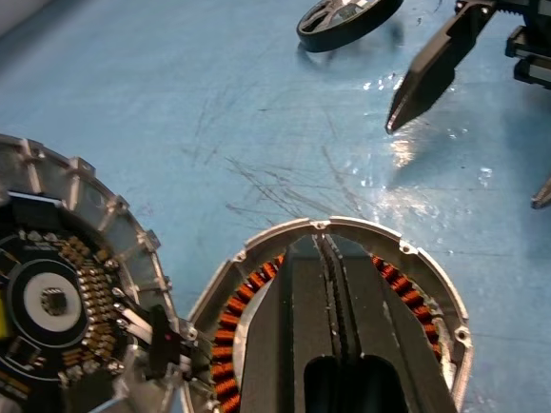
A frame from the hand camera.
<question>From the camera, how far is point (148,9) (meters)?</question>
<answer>0.475 meters</answer>
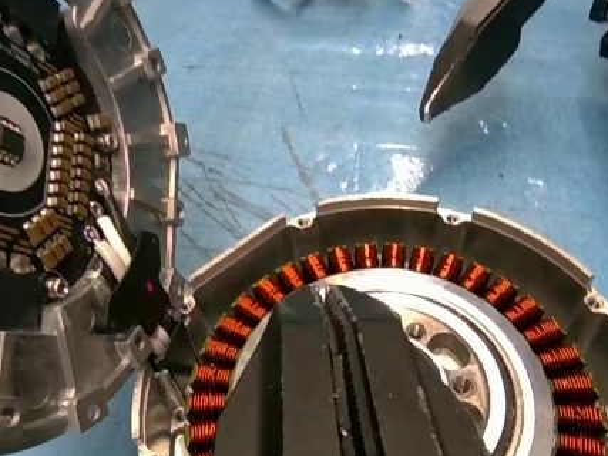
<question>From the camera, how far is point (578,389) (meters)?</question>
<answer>0.109 meters</answer>
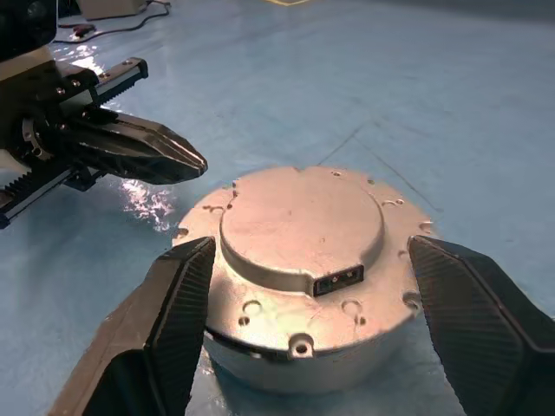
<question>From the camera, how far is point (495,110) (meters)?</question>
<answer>0.254 meters</answer>
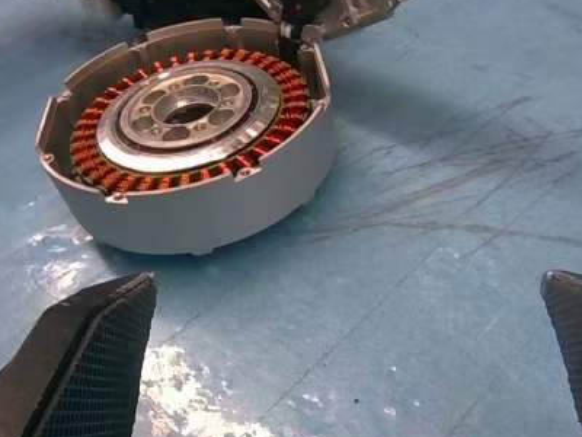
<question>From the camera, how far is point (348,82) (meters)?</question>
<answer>0.228 meters</answer>
